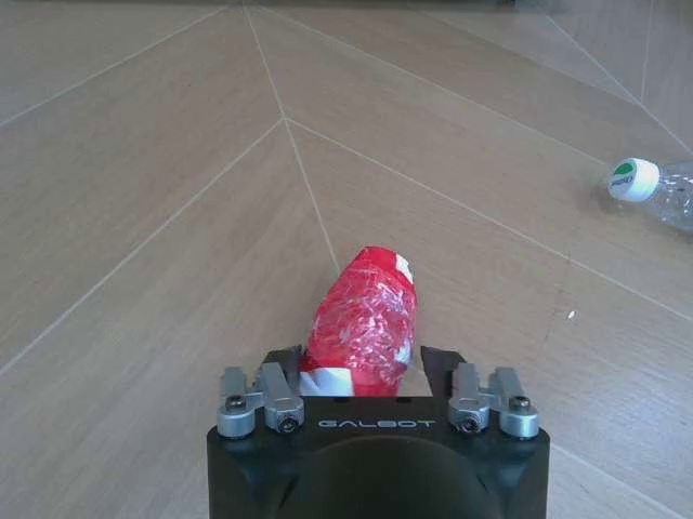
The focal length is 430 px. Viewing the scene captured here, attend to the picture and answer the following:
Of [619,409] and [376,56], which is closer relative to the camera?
[619,409]

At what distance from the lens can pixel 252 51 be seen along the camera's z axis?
0.390 metres

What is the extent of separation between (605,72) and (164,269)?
53.8 centimetres

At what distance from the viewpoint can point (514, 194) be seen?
1.129 feet

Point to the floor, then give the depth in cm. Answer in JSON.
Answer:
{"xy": [164, 270], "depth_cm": 24.8}

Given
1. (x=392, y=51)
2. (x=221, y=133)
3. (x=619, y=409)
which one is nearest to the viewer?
(x=619, y=409)

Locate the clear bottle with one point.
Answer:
(656, 190)

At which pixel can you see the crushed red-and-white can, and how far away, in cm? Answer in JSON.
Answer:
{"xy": [364, 321], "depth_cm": 19.6}

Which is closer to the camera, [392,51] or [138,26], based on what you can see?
[138,26]

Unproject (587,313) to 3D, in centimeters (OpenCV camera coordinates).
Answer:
(16.7, 3.4, 28.7)

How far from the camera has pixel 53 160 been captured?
0.907ft

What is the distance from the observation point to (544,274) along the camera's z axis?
11.82 inches

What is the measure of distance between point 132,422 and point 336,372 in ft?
0.342

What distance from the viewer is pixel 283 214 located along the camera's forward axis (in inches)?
11.35

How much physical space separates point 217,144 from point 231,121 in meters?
0.029

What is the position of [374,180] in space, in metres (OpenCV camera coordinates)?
(0.024, -0.063, 0.324)

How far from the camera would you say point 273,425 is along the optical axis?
0.406 feet

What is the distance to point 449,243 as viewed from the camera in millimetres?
301

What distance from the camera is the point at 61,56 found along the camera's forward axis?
0.335 m

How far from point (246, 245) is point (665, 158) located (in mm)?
418
